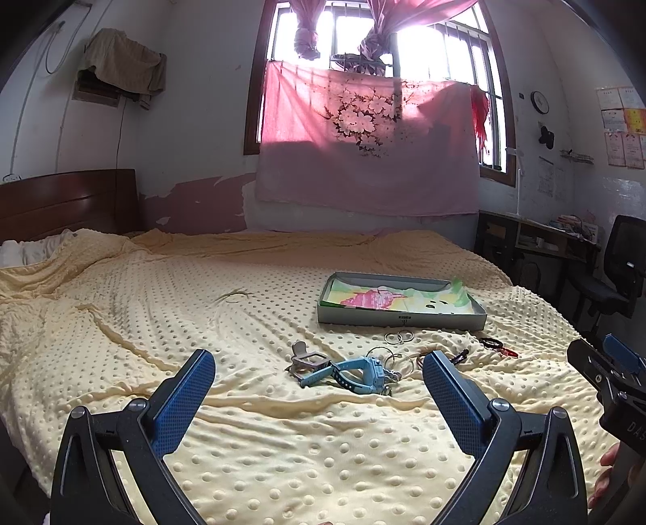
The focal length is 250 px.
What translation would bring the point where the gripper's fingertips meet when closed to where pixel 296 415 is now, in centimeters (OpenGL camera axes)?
(-2.5, -11.4, -11.6)

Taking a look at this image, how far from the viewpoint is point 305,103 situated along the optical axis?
1189mm

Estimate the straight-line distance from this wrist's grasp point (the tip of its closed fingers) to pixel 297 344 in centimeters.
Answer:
22.5

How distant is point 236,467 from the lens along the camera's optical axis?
0.172 metres

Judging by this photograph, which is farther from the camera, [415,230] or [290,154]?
[415,230]

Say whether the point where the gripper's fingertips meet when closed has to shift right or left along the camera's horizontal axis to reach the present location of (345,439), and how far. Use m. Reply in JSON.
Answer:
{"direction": "right", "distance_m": 0.027}

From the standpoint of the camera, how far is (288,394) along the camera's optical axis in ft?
0.884

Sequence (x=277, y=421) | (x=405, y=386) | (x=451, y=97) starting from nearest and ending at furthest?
(x=277, y=421) → (x=405, y=386) → (x=451, y=97)

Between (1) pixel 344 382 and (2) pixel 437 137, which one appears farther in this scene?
(2) pixel 437 137

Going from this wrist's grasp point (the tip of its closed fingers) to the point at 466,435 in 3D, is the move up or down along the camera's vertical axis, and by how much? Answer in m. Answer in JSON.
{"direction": "down", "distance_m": 0.018}

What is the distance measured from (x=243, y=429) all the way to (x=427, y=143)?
60.67 inches

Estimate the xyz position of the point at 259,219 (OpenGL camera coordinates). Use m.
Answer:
(-0.357, 0.376, -1.432)

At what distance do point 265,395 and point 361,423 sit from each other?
0.384 feet

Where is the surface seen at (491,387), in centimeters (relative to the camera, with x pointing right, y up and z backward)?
(25.4, -15.6, -27.8)

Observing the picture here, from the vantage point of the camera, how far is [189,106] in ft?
3.853

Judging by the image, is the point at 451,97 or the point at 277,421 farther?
the point at 451,97

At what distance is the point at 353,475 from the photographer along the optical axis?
0.175m

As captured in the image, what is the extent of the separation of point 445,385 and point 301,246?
1230mm

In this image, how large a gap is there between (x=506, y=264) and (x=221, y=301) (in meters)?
1.321

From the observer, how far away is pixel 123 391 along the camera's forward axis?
0.210 m

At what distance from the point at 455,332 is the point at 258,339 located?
0.355 m

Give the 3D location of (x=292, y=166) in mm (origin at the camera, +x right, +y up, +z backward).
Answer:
(-150, 654, -1302)

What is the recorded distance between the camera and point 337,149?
49.58 inches

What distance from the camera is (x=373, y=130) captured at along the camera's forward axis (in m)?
1.210

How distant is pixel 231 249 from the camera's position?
118.9 cm

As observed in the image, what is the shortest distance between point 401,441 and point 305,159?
1.389 meters

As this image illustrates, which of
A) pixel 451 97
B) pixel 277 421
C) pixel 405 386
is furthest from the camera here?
pixel 451 97
